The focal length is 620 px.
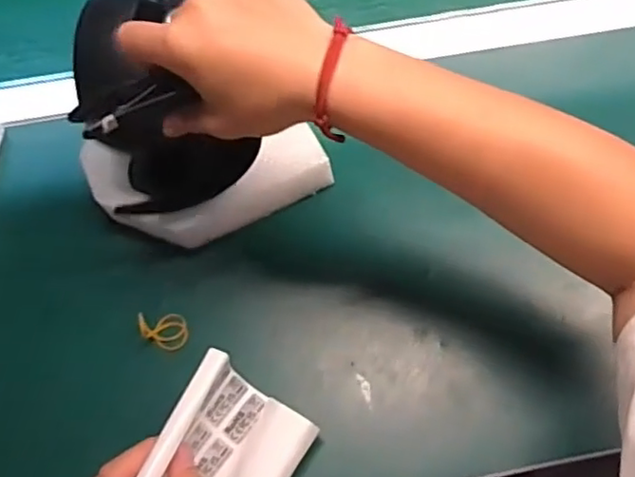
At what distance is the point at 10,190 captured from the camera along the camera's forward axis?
0.53 meters

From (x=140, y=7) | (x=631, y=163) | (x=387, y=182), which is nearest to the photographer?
(x=631, y=163)

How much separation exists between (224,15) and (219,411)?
245 mm

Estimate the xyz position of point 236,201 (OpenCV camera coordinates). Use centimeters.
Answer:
(-5.5, -2.8, 46.5)

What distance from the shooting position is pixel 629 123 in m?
0.55

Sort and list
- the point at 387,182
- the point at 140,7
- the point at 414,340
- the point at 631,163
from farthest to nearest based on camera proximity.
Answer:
the point at 387,182 → the point at 414,340 → the point at 140,7 → the point at 631,163

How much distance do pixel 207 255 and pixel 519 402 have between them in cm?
25.2

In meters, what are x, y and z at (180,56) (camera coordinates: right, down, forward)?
(-0.066, -0.092, 0.320)

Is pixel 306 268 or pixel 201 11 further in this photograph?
pixel 306 268

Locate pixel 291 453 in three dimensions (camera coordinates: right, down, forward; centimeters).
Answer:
(-1.3, 13.2, 39.2)

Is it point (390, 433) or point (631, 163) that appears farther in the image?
point (390, 433)

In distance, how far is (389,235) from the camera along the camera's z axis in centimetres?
47.2

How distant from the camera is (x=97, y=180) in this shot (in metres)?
0.47

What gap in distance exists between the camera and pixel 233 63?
31.6 centimetres

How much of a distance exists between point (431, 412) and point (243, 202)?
20.1cm

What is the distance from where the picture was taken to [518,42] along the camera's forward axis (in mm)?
542

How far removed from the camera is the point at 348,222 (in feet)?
1.59

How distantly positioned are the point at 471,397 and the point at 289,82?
0.24 meters

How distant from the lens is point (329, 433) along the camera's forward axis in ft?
1.37

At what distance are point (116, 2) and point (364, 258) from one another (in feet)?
0.78

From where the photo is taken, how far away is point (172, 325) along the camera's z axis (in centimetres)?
46.6

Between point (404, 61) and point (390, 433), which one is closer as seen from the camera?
point (404, 61)

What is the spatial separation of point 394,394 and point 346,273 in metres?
0.10
